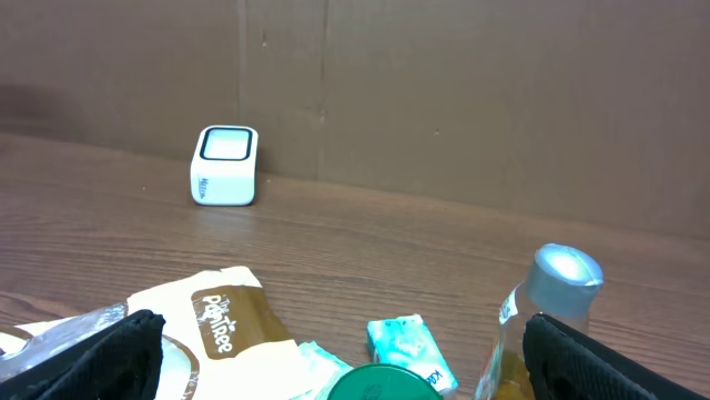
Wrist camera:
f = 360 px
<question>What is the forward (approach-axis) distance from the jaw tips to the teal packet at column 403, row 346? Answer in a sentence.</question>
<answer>Moving straight along its axis, the tool tip reaches the level of the teal packet at column 403, row 346 after 0.143 metres.</answer>
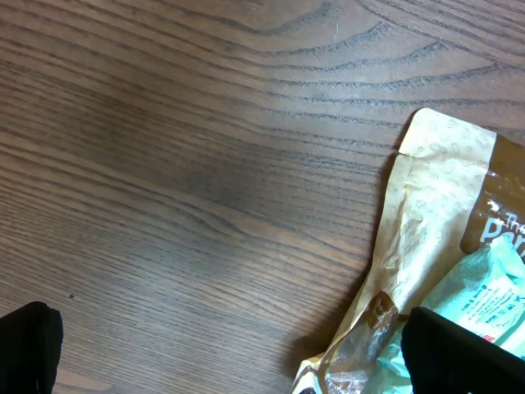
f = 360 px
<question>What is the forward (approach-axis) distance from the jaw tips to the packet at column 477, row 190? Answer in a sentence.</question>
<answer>Moving straight along its axis, the tool tip reaches the level of the packet at column 477, row 190 after 0.104 metres.</answer>
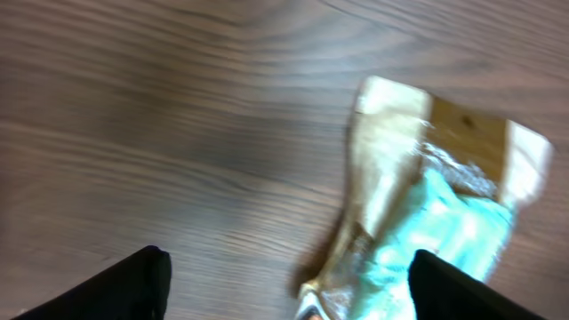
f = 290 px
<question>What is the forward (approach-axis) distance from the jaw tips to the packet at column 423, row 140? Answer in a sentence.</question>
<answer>Moving straight along its axis, the tool tip reaches the level of the packet at column 423, row 140 after 0.120 metres.</answer>
